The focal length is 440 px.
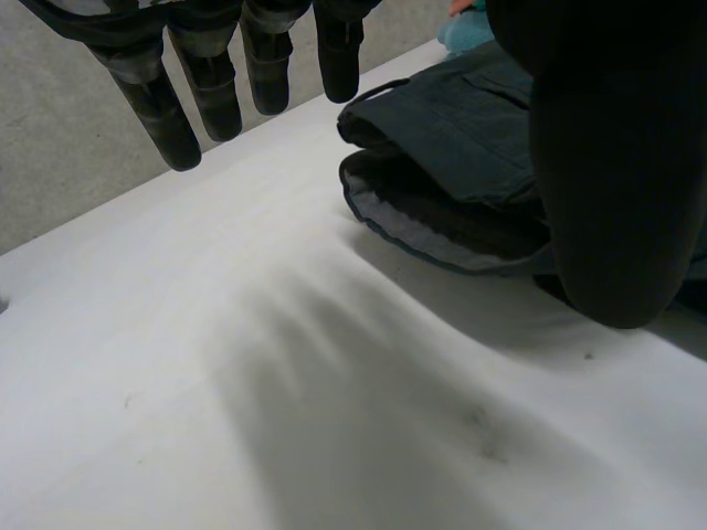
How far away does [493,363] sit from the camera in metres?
0.181

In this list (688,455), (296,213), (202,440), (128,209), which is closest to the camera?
(688,455)

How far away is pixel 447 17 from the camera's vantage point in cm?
87.8

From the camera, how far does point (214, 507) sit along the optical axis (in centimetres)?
16.8

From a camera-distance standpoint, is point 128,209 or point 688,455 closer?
point 688,455

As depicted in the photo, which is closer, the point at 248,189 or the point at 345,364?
the point at 345,364

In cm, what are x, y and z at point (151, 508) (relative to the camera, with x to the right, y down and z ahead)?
(-8.3, 9.9, 17.7)

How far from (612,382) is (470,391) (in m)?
0.051

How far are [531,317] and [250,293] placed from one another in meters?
0.175

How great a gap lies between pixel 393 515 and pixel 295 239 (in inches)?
8.74

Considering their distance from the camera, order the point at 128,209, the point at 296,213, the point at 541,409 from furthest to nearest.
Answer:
the point at 128,209, the point at 296,213, the point at 541,409

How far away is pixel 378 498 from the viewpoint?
0.493 feet

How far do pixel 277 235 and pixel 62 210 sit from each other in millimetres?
472

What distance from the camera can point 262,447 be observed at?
7.22 inches

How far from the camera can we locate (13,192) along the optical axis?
59.6 cm

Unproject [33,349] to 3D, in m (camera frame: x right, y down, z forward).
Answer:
(-0.242, 0.061, 0.324)

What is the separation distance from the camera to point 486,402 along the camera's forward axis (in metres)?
0.168

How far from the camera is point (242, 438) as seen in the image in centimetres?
19.1

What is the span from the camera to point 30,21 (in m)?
0.551

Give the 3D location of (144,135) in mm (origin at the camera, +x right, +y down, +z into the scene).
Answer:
(-322, -205, 660)

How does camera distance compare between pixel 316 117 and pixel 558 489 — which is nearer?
pixel 558 489

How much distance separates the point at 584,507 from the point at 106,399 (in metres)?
0.240

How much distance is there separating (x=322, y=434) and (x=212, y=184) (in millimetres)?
414
